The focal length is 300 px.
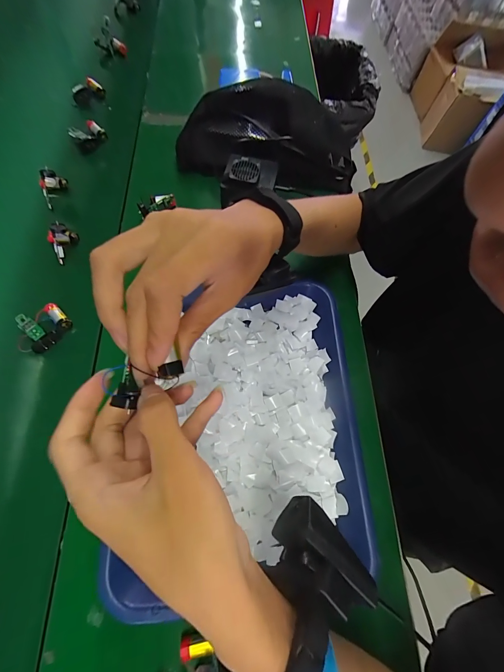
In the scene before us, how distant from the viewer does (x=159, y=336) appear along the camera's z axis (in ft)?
0.50

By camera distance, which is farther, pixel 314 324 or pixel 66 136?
pixel 66 136

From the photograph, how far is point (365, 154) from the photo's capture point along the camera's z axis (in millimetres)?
1710

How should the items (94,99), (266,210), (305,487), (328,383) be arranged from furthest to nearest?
(94,99) > (328,383) > (305,487) > (266,210)

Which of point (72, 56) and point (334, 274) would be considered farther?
point (72, 56)

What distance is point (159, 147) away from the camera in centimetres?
53.2

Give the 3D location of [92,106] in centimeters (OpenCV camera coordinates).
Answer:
(-31.5, -45.3, 58.3)

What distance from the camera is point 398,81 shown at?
6.859 ft

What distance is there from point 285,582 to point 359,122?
118.3 cm

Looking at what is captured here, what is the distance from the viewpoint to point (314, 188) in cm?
49.0

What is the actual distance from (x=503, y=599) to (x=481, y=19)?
108.39 inches

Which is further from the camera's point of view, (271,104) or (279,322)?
(271,104)

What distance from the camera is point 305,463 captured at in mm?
316

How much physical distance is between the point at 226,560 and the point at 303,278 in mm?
308

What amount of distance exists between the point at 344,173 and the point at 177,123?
1.059 ft

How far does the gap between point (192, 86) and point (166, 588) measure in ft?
3.40

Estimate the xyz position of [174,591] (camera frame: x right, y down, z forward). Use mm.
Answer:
(-35, 115, 134)

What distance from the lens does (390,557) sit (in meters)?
0.30

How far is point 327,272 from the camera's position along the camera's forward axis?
393mm

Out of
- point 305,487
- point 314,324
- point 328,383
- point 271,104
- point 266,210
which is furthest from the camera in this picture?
point 271,104

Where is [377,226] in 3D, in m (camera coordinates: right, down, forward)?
(0.135, -0.117, 0.318)

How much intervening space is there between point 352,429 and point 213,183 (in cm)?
44.9

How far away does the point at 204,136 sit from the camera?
18.23 inches
